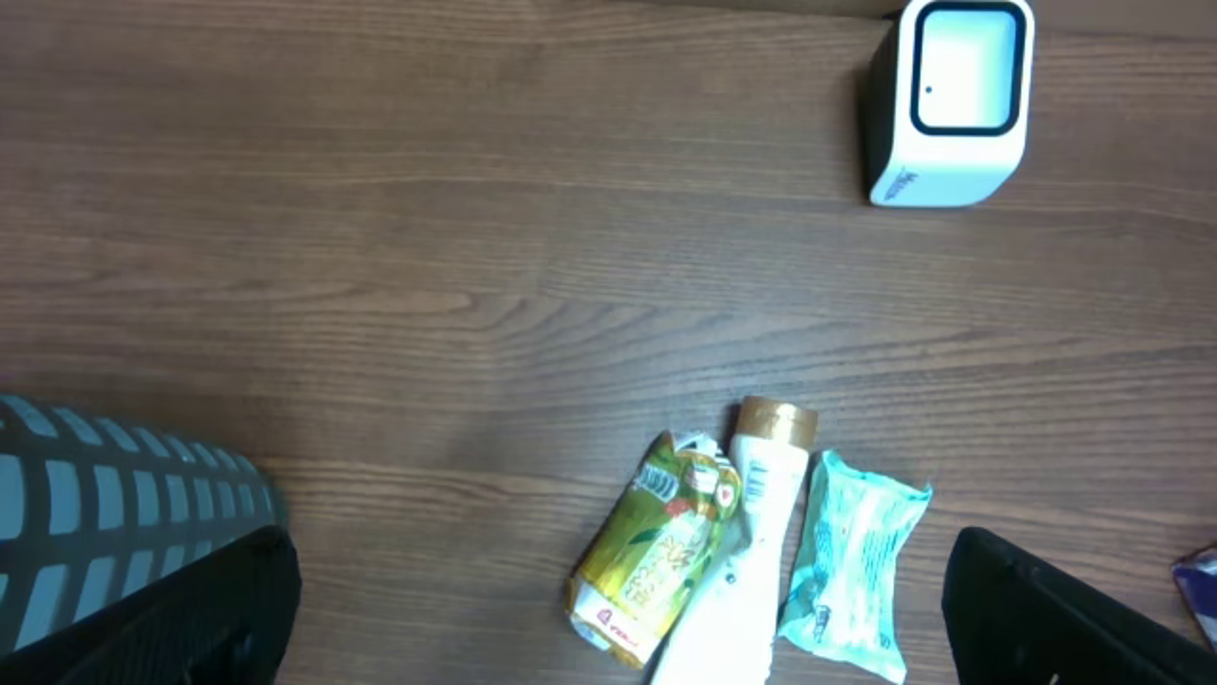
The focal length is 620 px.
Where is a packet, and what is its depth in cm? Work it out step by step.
Position in the image: (639, 571)
Opposite edges: (595, 644), (716, 448)
Apparent size = √((716 - 595)² + (644 - 448)²) = 230 px
Actual size ≈ 13.5 cm
Distance = focal length · actual size / apparent size = 620 · 13.5 / 230 = 36.4 cm
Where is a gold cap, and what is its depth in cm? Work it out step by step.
Position in the image: (771, 419)
Opposite edges: (741, 412), (814, 431)
Apparent size = √((814 - 741)² + (431 - 412)²) = 75 px
Actual size ≈ 4.6 cm
Distance = focal length · actual size / apparent size = 620 · 4.6 / 75 = 38.0 cm
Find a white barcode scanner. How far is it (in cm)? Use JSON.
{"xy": [947, 78], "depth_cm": 40.1}
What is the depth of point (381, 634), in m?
0.39
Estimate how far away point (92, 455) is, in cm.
24.9
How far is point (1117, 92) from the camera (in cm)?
48.7
